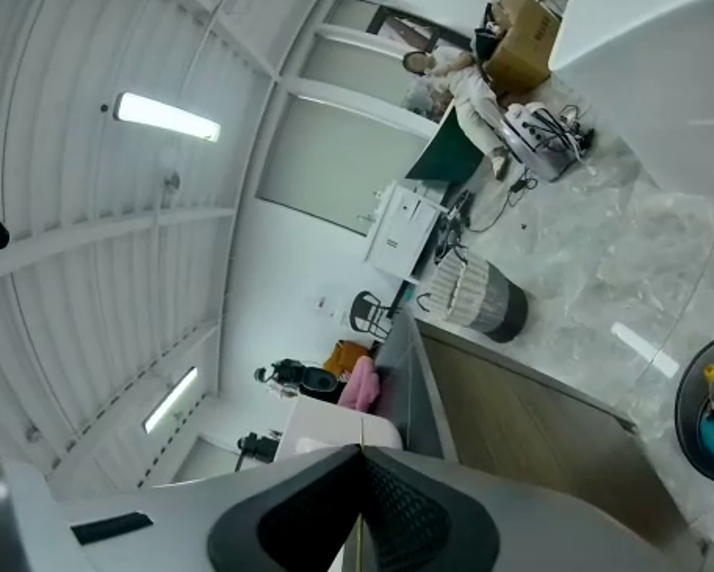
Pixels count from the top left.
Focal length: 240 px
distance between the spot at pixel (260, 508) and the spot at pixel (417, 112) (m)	3.81
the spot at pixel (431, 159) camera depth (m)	2.40
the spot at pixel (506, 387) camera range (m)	0.25
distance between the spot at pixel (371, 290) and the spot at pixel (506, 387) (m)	3.25
